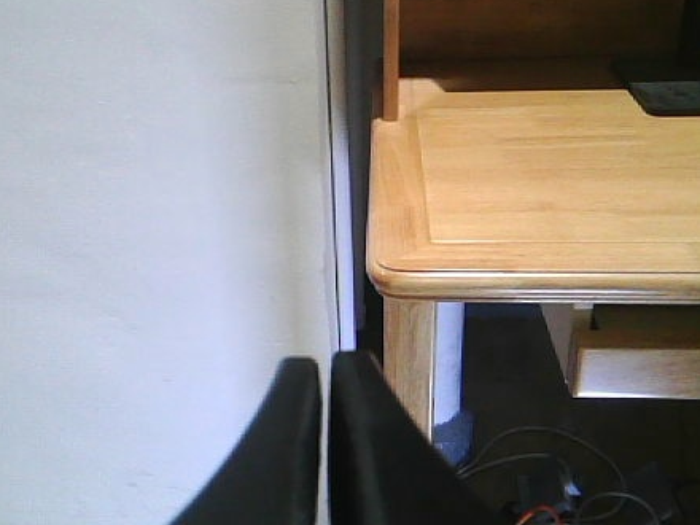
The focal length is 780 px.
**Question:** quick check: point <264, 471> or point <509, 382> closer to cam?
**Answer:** Point <264, 471>

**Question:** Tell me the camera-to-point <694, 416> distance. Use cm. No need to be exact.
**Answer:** 151 centimetres

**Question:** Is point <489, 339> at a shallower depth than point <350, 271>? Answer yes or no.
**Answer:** No

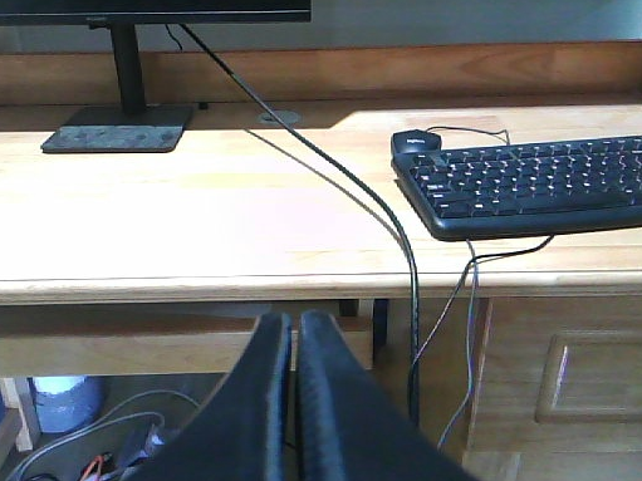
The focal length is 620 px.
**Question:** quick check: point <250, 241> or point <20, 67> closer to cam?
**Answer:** Point <250, 241>

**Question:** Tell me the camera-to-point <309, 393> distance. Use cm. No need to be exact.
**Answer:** 9 centimetres

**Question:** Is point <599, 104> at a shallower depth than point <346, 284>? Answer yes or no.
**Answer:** No

